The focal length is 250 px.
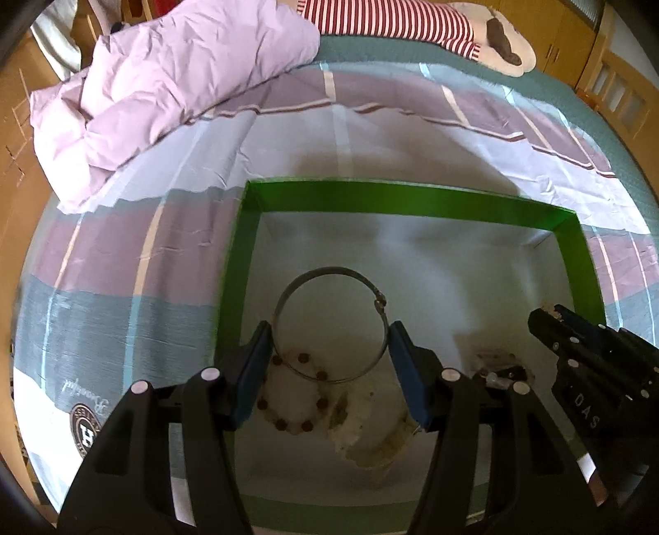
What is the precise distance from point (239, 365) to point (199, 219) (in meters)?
0.19

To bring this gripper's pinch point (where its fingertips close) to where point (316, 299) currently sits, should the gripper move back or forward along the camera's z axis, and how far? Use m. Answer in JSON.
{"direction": "forward", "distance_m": 0.060}

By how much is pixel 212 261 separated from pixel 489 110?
477 millimetres

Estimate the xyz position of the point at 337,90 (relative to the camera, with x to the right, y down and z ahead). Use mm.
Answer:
(13, -264, 327)

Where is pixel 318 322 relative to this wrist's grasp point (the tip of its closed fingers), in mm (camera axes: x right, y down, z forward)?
(-8, 11, 52)

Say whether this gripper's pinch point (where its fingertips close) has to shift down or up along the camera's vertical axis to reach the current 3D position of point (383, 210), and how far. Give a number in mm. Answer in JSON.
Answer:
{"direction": "up", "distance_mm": 70}

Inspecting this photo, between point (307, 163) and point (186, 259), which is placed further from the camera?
point (307, 163)

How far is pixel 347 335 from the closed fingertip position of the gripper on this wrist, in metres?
0.05

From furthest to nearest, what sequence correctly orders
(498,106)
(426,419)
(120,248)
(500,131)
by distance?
(498,106)
(500,131)
(120,248)
(426,419)

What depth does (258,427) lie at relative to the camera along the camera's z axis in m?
0.15

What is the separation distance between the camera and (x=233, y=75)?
283 millimetres

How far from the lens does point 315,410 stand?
0.15 m

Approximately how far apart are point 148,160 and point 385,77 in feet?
1.32

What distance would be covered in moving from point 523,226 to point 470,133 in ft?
0.64

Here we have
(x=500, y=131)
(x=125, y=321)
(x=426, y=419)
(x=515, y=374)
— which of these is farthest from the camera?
(x=500, y=131)

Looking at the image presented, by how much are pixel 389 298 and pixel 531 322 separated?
0.11 m

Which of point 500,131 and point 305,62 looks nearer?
point 500,131

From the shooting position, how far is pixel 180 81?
241 millimetres

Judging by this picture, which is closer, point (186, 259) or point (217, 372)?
point (217, 372)

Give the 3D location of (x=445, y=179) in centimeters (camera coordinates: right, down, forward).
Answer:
(12.4, -8.8, 24.4)

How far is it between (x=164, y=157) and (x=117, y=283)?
18.2cm

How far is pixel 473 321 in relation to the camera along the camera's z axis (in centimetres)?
18.0

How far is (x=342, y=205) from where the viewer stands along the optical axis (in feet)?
0.55

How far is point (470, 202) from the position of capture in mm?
155

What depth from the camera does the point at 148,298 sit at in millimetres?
189

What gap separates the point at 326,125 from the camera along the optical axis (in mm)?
282

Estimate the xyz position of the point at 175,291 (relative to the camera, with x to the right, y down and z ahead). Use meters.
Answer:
(-0.136, 0.026, 0.193)
